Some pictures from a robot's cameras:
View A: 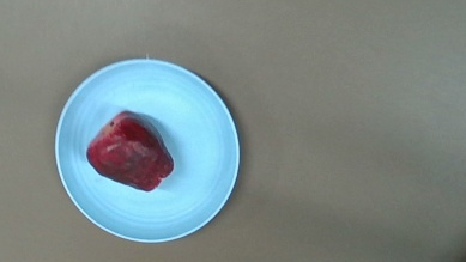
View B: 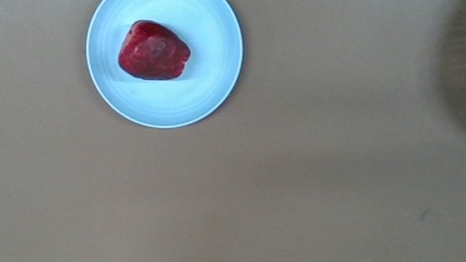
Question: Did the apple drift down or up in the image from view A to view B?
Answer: Up

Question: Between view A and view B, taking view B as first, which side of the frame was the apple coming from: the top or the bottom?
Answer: The top

